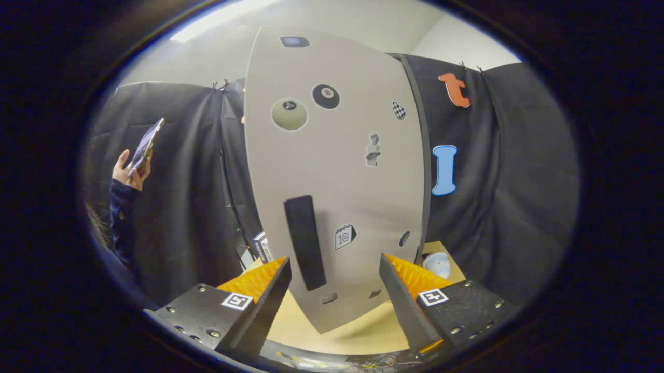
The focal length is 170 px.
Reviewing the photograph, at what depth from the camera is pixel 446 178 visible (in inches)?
30.94

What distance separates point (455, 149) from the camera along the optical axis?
0.737 metres

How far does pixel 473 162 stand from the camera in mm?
746

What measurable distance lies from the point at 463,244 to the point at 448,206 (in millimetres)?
420

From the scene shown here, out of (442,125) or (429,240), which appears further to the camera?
(429,240)

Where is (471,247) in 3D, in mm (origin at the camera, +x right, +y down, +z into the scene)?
(1030, 468, 912)

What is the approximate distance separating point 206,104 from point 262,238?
973 mm

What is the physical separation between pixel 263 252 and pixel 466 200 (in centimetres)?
118.2

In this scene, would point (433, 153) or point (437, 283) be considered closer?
point (437, 283)

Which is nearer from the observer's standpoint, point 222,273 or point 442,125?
point 442,125

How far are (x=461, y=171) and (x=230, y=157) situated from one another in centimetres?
133.7

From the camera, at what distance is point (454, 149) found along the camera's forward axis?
28.99 inches

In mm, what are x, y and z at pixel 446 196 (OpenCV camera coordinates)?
(630, 18, 816)

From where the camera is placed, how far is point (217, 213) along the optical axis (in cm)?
86.4

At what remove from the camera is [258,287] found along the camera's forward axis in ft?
0.287

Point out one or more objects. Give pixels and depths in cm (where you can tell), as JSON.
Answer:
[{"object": "phone", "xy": [147, 145]}, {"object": "tall light grey cabinet door", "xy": [332, 170]}, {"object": "pale wooden tabletop", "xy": [358, 331]}, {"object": "small box", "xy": [260, 245], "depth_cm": 72.4}]

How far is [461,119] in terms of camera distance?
2.241ft

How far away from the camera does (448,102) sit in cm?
66.1
